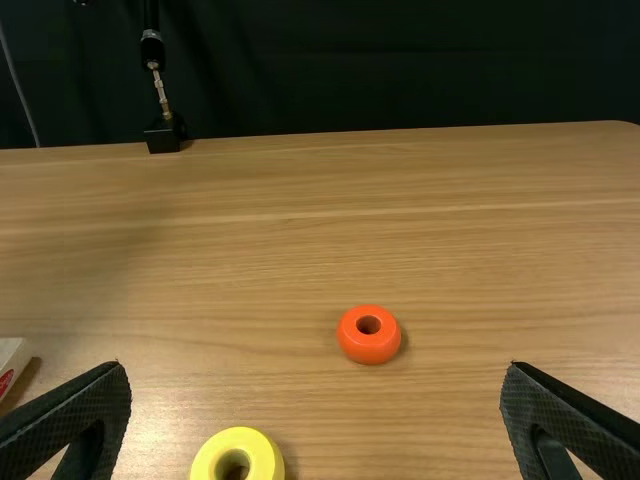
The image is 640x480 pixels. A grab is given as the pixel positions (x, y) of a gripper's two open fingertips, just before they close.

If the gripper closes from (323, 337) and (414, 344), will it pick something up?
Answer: Yes

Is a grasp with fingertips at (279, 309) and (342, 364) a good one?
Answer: No

